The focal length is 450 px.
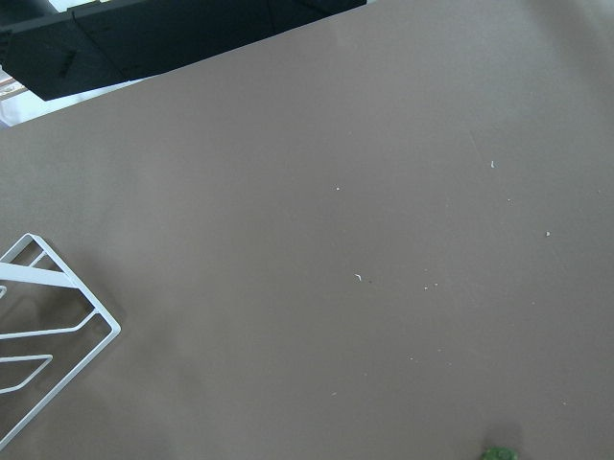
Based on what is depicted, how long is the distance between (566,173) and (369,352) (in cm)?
24.6

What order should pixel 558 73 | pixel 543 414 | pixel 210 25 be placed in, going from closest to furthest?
pixel 543 414, pixel 558 73, pixel 210 25

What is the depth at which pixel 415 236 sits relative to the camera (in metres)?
0.41

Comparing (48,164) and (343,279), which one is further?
(48,164)

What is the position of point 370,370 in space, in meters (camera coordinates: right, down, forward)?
(0.056, 0.121, 0.393)

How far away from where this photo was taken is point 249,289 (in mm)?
413

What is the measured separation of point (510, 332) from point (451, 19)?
312 millimetres

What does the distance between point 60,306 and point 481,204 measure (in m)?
0.41

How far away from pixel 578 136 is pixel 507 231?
117 millimetres

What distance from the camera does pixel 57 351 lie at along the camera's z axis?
413 millimetres

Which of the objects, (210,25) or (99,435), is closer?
(99,435)

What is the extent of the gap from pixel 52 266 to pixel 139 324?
0.342 ft

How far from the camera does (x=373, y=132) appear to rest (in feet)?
1.43

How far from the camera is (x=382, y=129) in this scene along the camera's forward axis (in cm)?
43.5

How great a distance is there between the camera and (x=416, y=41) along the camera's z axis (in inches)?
17.72

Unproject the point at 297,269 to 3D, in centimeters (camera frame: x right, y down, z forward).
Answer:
(-0.9, 3.5, 41.4)

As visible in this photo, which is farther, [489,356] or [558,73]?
[558,73]

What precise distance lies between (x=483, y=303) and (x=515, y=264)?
0.05 metres

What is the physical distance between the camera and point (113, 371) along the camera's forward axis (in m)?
0.41

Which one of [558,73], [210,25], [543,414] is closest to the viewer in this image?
[543,414]

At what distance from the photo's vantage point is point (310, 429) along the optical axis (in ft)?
1.27

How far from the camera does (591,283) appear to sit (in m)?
0.39

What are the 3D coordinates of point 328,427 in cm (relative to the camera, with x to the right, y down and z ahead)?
(1.8, 16.9, 38.6)
